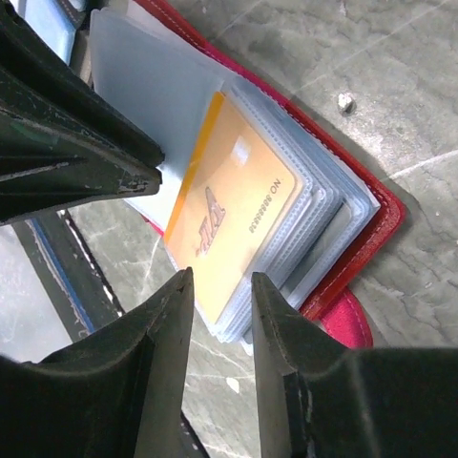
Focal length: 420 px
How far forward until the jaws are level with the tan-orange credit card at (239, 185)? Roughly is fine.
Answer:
3 cm
